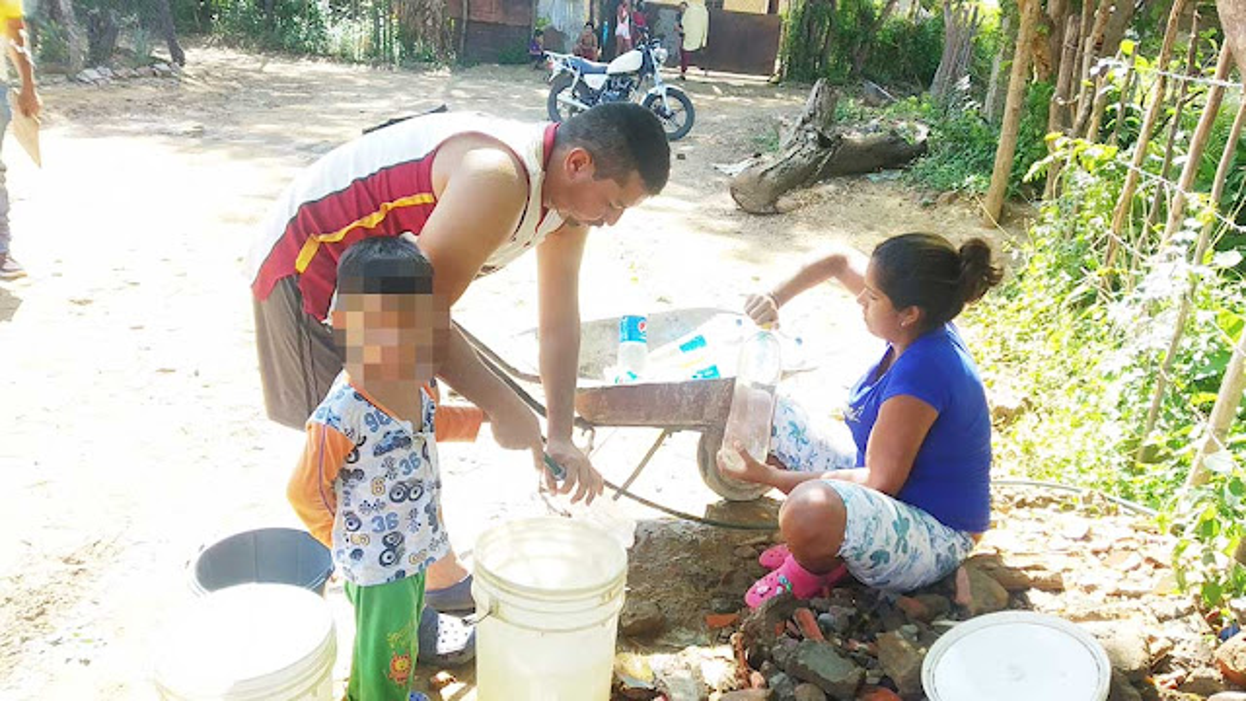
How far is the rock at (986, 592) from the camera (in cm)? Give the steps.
Opposite edges: (956, 594), (1010, 595)
Real size ≈ 15.5 cm
Size in the image = √((1010 − 956)² + (595 − 594)²) = 54 px
Focal length ≈ 920 px
Depth = focal length × real size ÷ size in the image = 920 × 15.5 ÷ 54 = 264.1 cm
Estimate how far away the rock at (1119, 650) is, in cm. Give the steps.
Opposite edges: (1097, 621), (1142, 678)
Real size ≈ 18.7 cm
Size in the image = √((1142 − 1097)² + (678 − 621)²) = 73 px
Depth = focal length × real size ÷ size in the image = 920 × 18.7 ÷ 73 = 235.7 cm
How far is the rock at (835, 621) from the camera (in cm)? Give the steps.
Opposite edges: (816, 616), (854, 616)
Real size ≈ 10.6 cm
Size in the image = 854 − 816 = 38 px
Depth = focal length × real size ÷ size in the image = 920 × 10.6 ÷ 38 = 256.6 cm
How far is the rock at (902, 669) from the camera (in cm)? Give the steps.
Opposite edges: (900, 632), (900, 694)
Real size ≈ 15.6 cm
Size in the image = 694 − 632 = 62 px
Depth = focal length × real size ÷ size in the image = 920 × 15.6 ÷ 62 = 231.5 cm
